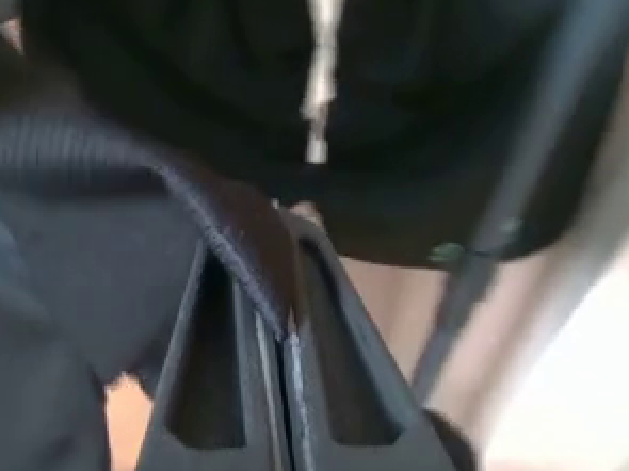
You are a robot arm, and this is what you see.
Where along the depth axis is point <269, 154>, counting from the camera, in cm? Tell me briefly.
Roughly 57.6cm from the viewpoint.
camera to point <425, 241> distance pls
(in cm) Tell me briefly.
64.8cm, roughly.
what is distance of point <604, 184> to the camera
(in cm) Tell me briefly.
Approximately 64.6cm.
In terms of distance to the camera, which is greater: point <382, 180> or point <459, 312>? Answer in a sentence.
My answer is point <382, 180>.
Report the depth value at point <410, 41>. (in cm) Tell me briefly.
50.4cm, roughly.
